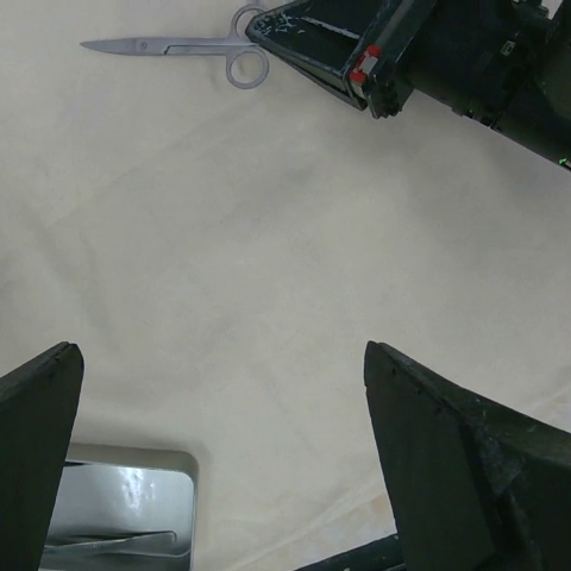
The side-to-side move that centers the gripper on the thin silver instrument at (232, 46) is 7 mm to the right.
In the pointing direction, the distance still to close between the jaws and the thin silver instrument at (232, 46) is 275 mm.
